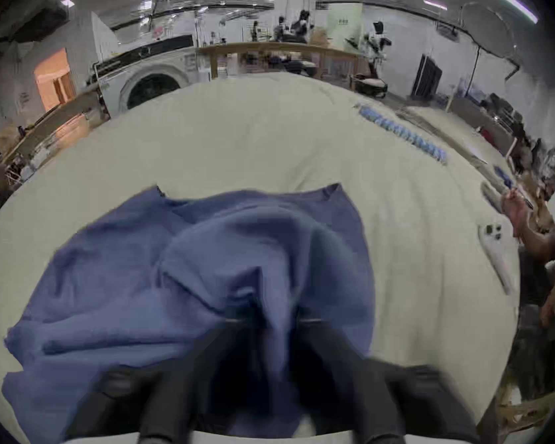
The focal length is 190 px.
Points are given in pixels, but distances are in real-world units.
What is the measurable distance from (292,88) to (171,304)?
25.05 inches

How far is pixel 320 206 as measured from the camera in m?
0.143

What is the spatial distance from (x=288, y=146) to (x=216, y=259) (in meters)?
0.227

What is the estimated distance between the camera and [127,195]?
19.8cm

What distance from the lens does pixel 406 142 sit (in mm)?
344

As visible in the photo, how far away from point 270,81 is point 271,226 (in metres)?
0.688

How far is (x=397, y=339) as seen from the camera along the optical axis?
11.5 cm

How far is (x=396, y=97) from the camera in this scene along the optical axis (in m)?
2.930

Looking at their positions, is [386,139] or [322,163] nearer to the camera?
[322,163]

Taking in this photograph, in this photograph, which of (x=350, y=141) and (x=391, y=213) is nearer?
(x=391, y=213)

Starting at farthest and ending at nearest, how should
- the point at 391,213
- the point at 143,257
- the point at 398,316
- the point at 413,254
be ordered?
the point at 391,213 > the point at 413,254 > the point at 398,316 > the point at 143,257

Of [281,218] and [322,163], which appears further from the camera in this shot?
[322,163]

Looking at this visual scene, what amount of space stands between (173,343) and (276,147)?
263 mm

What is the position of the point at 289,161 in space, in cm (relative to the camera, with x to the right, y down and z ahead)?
(1.7, -8.1, 24.6)

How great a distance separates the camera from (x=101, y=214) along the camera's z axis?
0.176 meters

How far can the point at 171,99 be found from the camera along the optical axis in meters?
0.461

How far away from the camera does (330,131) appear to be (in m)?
0.316

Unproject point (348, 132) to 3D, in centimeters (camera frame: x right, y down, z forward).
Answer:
(13.8, -17.3, 32.5)

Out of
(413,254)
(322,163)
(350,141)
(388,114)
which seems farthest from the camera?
(388,114)

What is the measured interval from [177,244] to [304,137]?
0.265 metres

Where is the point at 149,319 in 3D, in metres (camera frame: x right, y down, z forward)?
(-0.071, 0.055, 0.081)

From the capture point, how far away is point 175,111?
0.379m

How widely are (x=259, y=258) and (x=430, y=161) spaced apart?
0.424 metres
